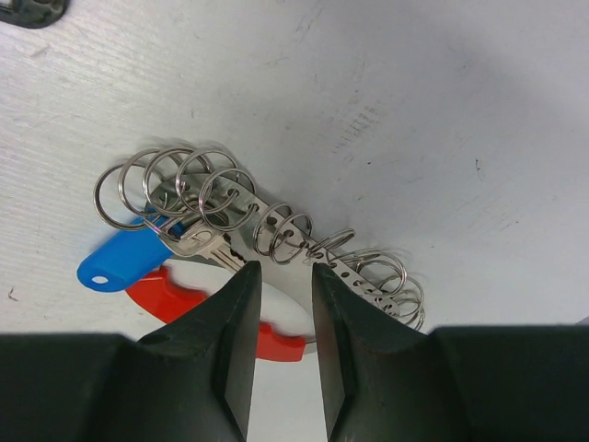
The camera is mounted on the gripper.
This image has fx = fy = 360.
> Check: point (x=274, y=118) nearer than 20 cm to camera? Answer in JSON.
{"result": true}
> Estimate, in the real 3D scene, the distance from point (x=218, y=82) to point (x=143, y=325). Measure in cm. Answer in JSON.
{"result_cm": 13.9}
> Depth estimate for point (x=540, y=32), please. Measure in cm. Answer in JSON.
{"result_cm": 11.2}
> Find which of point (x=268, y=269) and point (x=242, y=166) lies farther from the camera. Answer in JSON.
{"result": "point (x=268, y=269)"}
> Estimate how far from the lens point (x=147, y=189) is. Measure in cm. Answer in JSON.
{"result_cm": 12.5}
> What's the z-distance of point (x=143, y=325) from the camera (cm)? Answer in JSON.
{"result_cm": 19.1}
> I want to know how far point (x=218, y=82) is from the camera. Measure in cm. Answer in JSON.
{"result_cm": 10.9}
